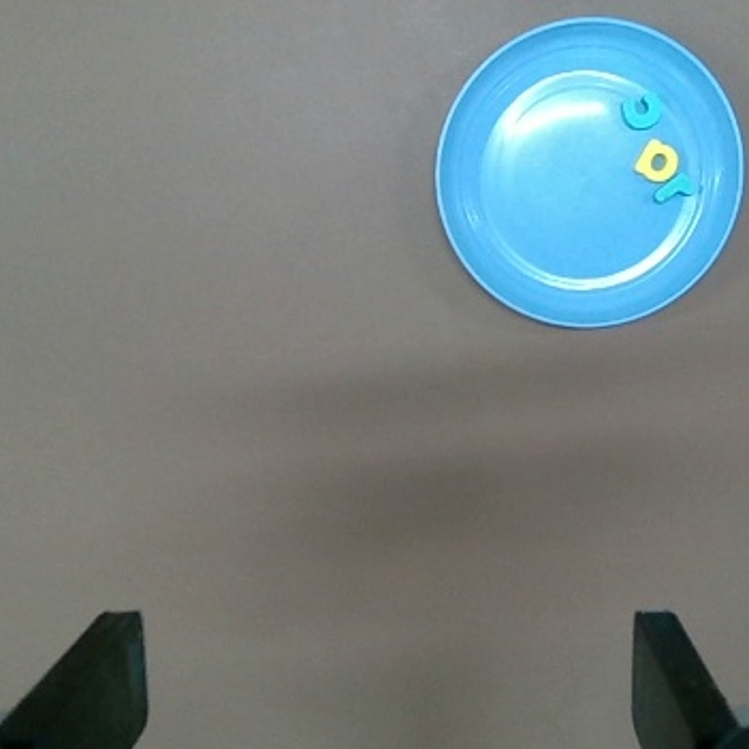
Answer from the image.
The left-right offset of the blue plate near 587,227 with respect to the end effector is 0.106 metres right.
As shown by the wrist cam, the gripper reaches the blue plate near 587,227 in aim by moving up.
In the pointing direction, the distance still to close between the jaws and the blue plate near 587,227 is 0.400 metres.
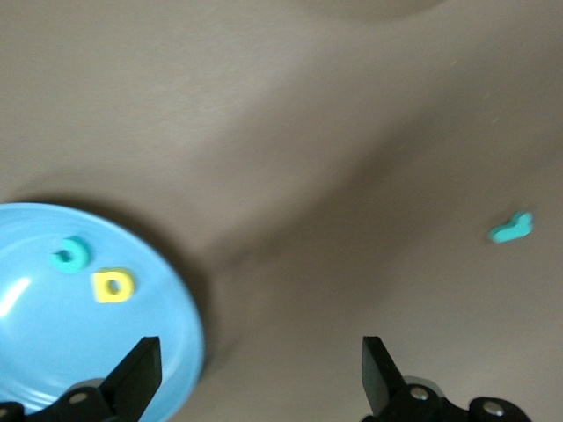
The left-right offset of the blue plate near 65,336 with respect to the end effector is 0.154 metres left.
In the pointing direction, the distance still to close between the jaws and the blue plate near 65,336 is 0.086 metres.
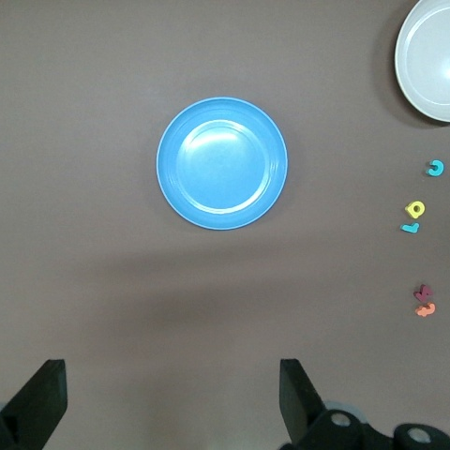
The left-right offset of the blue plate near 222,157 with respect to the end effector is 0.049 metres right.
In the pointing direction, the distance still to close between the jaws and the blue plate near 222,157 is 0.413 metres.
